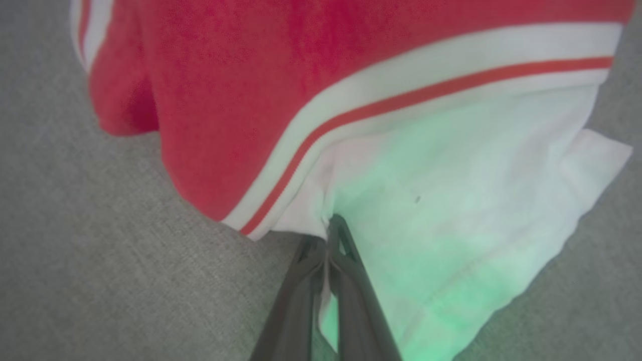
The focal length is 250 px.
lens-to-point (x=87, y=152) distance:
3.7 in
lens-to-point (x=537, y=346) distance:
4.2 in
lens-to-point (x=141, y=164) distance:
3.8 in
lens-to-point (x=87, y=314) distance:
4.0 in
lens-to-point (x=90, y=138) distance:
3.7 in
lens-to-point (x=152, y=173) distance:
3.8 in
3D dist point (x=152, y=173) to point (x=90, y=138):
1.1 in
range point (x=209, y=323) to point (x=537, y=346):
5.7 in
